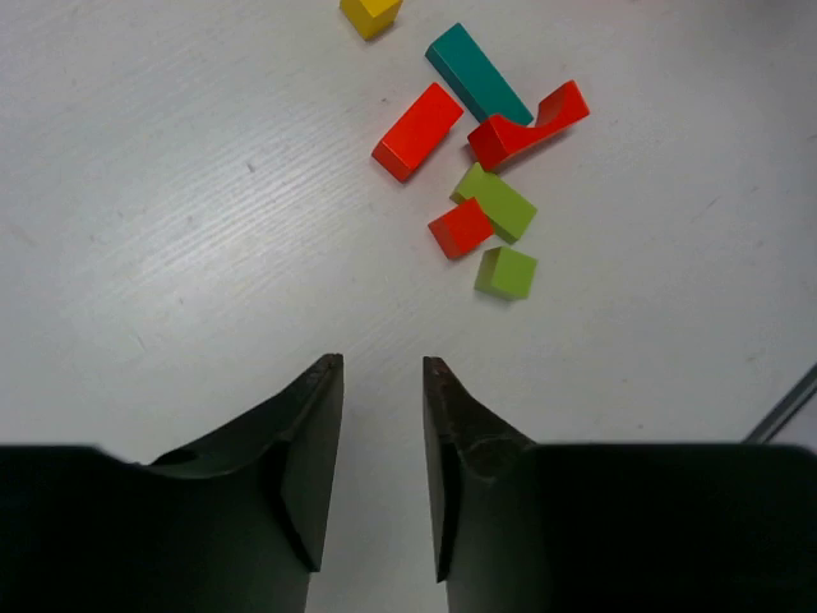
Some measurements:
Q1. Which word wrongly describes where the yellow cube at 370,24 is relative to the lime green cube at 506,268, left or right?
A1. right

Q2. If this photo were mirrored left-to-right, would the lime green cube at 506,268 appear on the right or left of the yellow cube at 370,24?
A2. left

